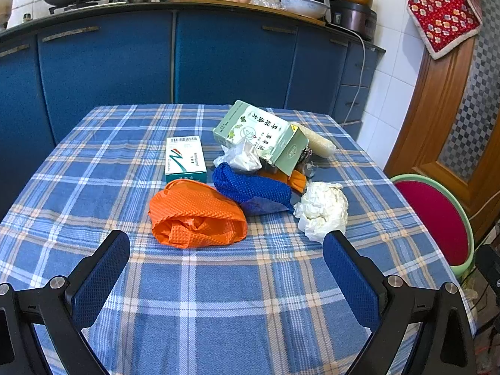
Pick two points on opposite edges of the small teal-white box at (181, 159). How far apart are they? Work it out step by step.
Real span: about 4.9 cm
Edges: (165, 159), (204, 159)
Apparent span = 204 - 165 = 39 px
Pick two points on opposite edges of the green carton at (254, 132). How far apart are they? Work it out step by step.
Real span: about 10.0 cm
Edges: (223, 118), (300, 154)
Apparent span = sqrt((300 - 223)^2 + (154 - 118)^2) = 85 px
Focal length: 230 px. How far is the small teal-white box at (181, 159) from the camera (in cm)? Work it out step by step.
Distance = focal length * real span / apparent span = 230 * 4.9 / 39 = 28.9 cm
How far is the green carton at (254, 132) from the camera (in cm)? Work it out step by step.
Distance = focal length * real span / apparent span = 230 * 10.0 / 85 = 27.1 cm
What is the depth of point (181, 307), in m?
0.154
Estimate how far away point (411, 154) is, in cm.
103.2
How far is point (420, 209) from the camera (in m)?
0.372
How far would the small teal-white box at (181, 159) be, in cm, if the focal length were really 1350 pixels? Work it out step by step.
Distance = focal length * real span / apparent span = 1350 * 4.9 / 39 = 169.6 cm
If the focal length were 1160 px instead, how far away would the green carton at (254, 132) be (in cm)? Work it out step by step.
Distance = focal length * real span / apparent span = 1160 * 10.0 / 85 = 136.5 cm
